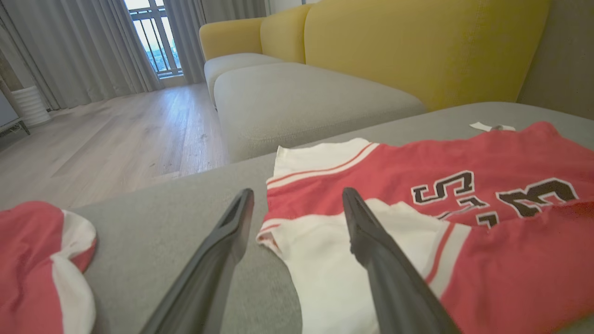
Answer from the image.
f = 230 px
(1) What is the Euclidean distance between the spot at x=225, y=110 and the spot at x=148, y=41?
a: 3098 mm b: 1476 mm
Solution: a
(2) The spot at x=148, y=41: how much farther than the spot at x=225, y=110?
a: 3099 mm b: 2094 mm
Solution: b
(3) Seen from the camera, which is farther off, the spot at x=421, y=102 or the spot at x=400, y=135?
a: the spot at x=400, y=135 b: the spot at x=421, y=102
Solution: b
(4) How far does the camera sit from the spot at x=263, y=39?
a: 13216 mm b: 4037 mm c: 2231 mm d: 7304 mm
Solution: c
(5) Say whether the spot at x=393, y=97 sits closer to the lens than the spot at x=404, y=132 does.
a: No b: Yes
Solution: a
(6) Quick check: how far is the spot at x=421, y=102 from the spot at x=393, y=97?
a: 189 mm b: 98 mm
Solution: b
